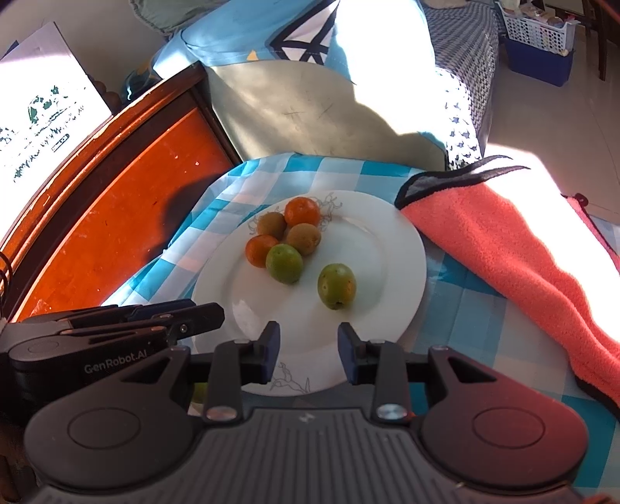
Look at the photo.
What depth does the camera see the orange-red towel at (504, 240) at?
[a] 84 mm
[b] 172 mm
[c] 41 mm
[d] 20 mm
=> b
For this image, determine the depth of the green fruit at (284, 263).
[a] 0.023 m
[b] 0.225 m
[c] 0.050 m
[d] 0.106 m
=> b
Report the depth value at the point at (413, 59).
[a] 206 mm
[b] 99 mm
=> a
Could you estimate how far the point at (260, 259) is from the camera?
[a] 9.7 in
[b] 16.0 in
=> a
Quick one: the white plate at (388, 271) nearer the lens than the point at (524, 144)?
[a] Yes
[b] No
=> a
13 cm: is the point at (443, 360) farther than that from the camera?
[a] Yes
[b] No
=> b
